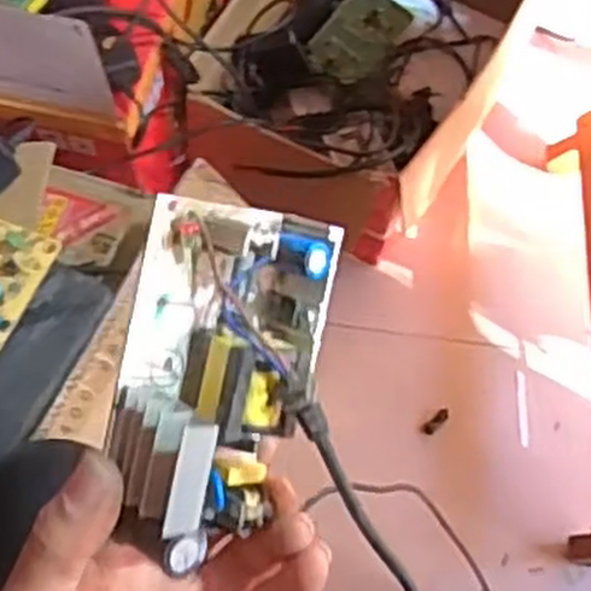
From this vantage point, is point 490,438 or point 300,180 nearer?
point 300,180

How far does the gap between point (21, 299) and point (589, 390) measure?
0.603 m

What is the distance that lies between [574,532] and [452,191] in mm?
391

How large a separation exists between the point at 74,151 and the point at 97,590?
1.866ft

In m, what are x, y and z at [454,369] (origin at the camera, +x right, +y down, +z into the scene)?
(0.169, 0.077, 1.018)

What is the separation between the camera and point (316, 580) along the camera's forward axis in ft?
1.168

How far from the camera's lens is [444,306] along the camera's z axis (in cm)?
104.7

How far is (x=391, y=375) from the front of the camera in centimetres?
101.6

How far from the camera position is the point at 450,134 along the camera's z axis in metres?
0.931

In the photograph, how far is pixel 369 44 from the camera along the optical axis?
3.544 feet

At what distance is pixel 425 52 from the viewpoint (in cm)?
114.5

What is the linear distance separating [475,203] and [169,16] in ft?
1.507

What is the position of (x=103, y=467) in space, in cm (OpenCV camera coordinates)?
(-6.3, 5.6, 31.5)

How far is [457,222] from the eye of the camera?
108.8 cm

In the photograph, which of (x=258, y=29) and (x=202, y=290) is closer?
(x=202, y=290)

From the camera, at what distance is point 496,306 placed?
112.7 centimetres

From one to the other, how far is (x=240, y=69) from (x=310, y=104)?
129mm

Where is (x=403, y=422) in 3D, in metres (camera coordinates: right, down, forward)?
(0.112, 0.131, 1.002)

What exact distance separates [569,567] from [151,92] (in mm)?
607

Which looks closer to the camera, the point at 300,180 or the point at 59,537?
the point at 59,537

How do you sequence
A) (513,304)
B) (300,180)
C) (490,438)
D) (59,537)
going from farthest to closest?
(513,304), (490,438), (300,180), (59,537)

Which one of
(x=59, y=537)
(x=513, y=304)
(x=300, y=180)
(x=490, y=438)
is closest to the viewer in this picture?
(x=59, y=537)

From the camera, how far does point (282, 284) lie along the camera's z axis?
36.1 cm
